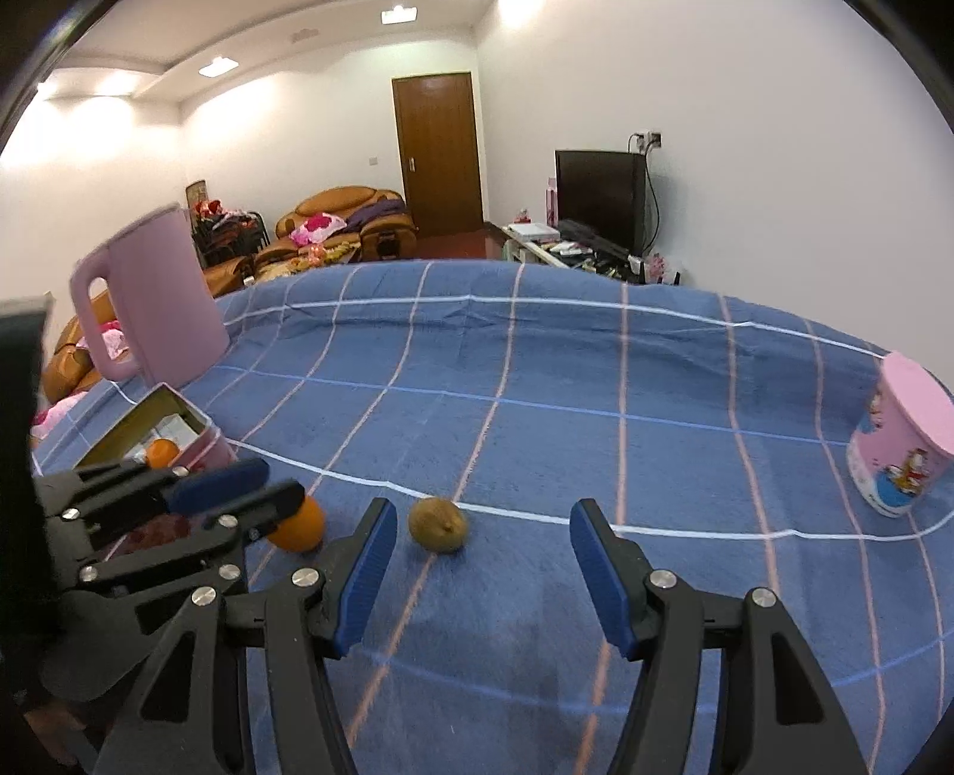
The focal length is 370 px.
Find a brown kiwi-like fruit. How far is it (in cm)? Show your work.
Pixel: (435, 523)
Opposite edges: (408, 515), (466, 534)
Apparent size = sqrt((466 - 408)^2 + (534 - 515)^2) = 61 px
True size: about 2.9 cm
Distance = focal length * true size / apparent size = 370 * 2.9 / 61 = 17.6 cm
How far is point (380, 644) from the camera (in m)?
0.13
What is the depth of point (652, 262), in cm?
122.1
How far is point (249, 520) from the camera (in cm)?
11.5
